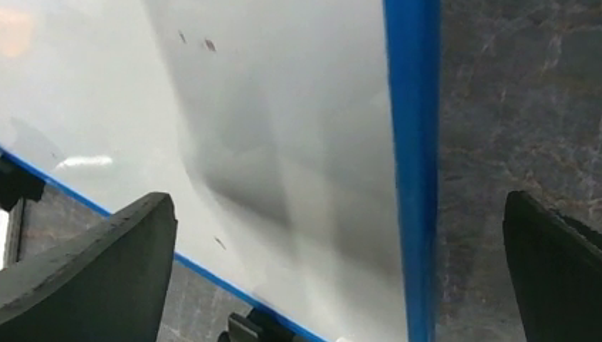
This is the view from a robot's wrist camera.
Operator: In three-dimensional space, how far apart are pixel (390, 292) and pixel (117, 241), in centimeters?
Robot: 6 centimeters
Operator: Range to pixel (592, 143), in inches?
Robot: 7 inches
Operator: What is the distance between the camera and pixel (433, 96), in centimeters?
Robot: 9 centimeters
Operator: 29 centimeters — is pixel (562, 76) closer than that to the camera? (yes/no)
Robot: yes
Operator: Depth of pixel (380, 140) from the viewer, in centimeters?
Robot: 10 centimeters
